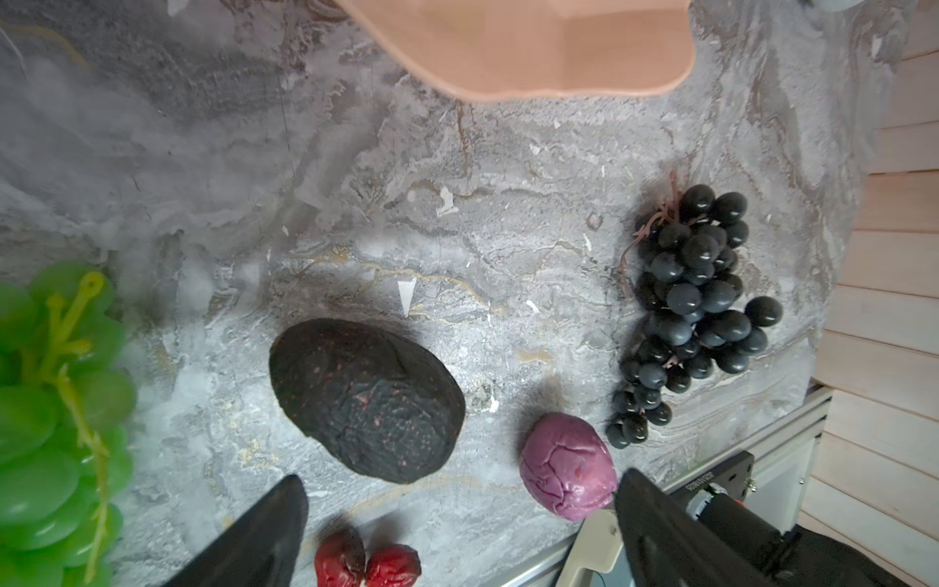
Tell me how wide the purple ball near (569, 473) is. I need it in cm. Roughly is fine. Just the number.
5
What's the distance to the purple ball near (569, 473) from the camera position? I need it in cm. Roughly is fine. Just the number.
19
